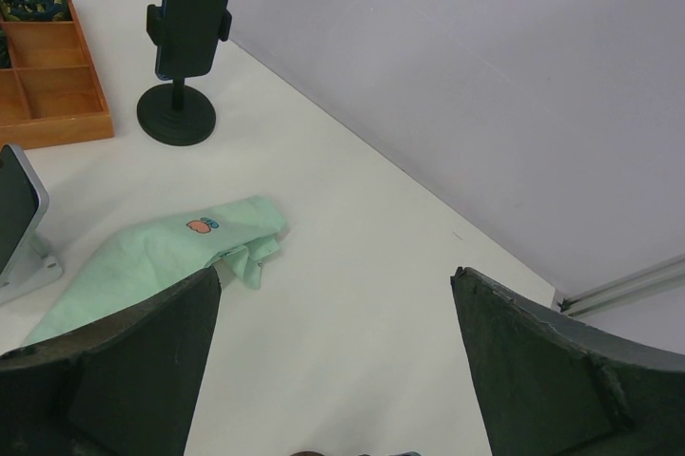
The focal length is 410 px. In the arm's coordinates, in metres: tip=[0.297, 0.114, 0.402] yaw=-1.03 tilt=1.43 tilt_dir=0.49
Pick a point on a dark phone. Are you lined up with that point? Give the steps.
Dark phone: pixel (13, 199)
Spot straight below the gripper: (222, 408)
Offset right in the image ~ -0.211 m
Offset up in the image ~ 0.140 m
Image right, in the arm's axes = (cos(yaw), sin(yaw)) = (cos(-1.03), sin(-1.03)) = (0.515, -0.857)
Image up, in the arm's axes = (-sin(yaw), cos(yaw)) = (0.857, 0.515)
Move = offset right * image right + offset up * image up = -0.211 * (0.515, -0.857) + 0.140 * (0.857, 0.515) = (0.011, 0.253) m
Target = tip + move = (0.297, 0.114) + (0.011, 0.253) = (0.308, 0.367) m
Distance to move = sqrt(0.011**2 + 0.253**2) = 0.253 m
Lined up (within 0.02 m)? 0.253 >= 0.02, so no
